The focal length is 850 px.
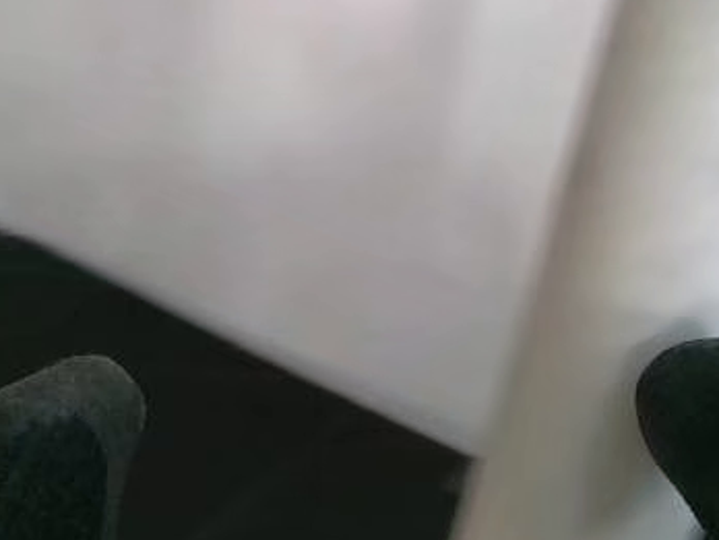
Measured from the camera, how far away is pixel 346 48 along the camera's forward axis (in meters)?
0.480

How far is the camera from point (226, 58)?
1.700 feet

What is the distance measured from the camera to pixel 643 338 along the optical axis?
0.098 m

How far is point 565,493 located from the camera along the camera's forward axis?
4.08 inches

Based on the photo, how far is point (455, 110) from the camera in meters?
0.461

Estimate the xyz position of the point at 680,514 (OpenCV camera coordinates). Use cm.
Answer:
(3.9, 3.0, 10.4)

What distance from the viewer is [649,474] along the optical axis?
102 millimetres

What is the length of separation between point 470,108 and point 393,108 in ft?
0.149

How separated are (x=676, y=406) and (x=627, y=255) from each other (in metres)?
0.018

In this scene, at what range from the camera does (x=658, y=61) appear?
0.298 feet

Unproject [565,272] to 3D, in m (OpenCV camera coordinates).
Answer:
(0.025, 0.000, 0.103)

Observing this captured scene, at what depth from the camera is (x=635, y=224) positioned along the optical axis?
0.316 feet

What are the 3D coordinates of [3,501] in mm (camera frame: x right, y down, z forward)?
(-29, 19, 67)

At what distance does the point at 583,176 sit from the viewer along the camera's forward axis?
101mm
